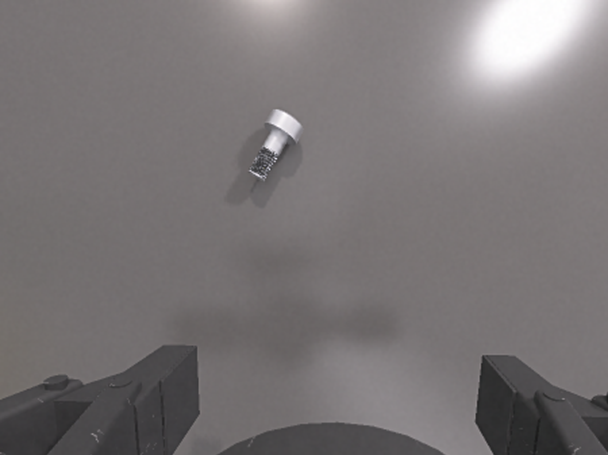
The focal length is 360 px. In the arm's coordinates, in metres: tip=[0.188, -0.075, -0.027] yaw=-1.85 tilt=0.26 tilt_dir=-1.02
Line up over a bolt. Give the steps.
Bolt: at (276, 141)
Spot straight below the gripper: (321, 348)
Offset right in the picture ~ -0.023 m
Offset up in the picture ~ 0.087 m
Picture right, in the arm's axes = (cos(yaw), sin(yaw)) = (cos(-1.85), sin(-1.85)) = (-0.276, -0.961)
Picture up, in the arm's axes = (-sin(yaw), cos(yaw)) = (0.961, -0.276)
Move = offset right * picture right + offset up * picture up = -0.023 * (-0.276, -0.961) + 0.087 * (0.961, -0.276) = (0.090, -0.002) m
Goal = tip + move = (0.188, -0.075) + (0.090, -0.002) = (0.278, -0.077) m
Distance to move = sqrt(0.090**2 + (-0.002)**2) = 0.090 m
Lined up before moving (within 0.02 m)? 0.090 >= 0.02, so no
